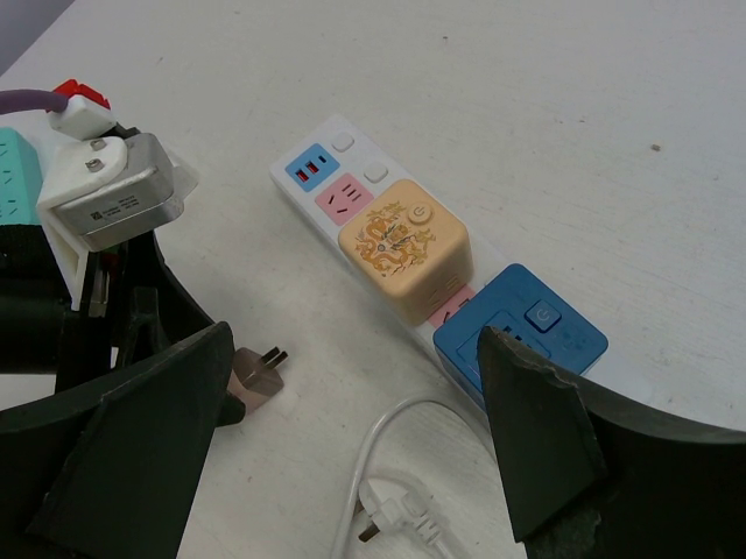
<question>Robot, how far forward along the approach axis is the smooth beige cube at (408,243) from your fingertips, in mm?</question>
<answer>Around 90mm forward.</answer>
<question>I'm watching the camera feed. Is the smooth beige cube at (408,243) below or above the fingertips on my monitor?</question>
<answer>In the camera image, the smooth beige cube at (408,243) is above the fingertips.</answer>
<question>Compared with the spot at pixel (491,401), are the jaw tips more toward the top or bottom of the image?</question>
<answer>The jaw tips are closer to the top edge than the spot at pixel (491,401).</answer>
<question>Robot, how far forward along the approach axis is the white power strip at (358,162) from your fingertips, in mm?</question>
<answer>Around 209mm forward.</answer>
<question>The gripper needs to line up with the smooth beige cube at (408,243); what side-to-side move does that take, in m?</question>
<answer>Approximately 0.024m right.</answer>
